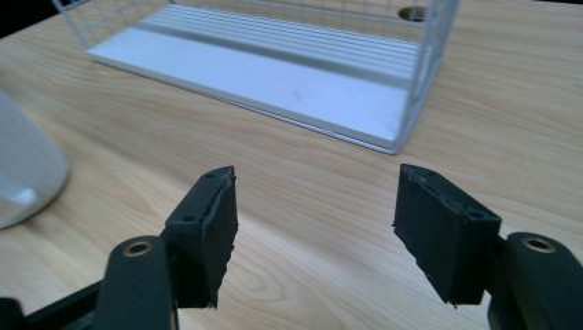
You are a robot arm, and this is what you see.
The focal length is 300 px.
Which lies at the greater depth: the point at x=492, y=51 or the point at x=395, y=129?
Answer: The point at x=492, y=51.
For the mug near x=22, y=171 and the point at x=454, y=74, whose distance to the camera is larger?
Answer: The point at x=454, y=74.
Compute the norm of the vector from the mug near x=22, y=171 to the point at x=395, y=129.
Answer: Around 28 centimeters.
